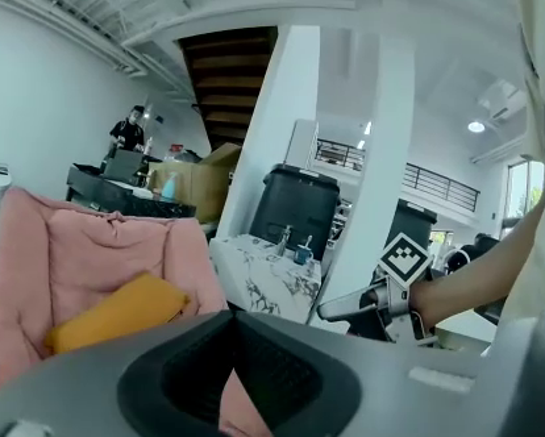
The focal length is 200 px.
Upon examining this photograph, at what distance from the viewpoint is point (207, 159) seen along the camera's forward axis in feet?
4.223

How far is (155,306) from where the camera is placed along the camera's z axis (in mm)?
409

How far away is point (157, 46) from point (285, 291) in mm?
3313

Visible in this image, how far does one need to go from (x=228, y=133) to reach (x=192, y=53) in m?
1.290

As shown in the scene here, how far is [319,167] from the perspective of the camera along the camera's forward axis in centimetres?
594.2

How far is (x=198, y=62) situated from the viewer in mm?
2113

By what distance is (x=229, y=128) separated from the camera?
2.910m

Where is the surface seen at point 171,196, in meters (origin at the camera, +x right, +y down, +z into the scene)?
(-0.693, -0.154, 1.253)

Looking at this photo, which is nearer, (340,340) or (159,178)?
(340,340)

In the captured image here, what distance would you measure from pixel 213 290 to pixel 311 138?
2.328 metres

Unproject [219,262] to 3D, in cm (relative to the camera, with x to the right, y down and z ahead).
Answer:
(-20.9, 17.8, 76.0)

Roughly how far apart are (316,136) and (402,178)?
1.853 metres

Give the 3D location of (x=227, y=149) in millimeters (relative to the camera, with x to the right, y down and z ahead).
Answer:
(-308, -489, 1322)

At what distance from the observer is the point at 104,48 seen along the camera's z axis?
1.589m

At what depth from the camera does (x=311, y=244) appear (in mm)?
1407

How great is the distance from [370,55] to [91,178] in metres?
4.156

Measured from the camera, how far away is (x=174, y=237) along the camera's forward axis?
0.638 m

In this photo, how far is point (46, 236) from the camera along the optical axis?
0.969 ft

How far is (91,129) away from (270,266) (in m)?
3.373

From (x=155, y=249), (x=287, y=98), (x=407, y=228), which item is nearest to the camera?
(x=155, y=249)

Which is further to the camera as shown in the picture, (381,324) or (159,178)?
(159,178)

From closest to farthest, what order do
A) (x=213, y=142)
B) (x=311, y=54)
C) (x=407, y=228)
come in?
(x=407, y=228), (x=311, y=54), (x=213, y=142)
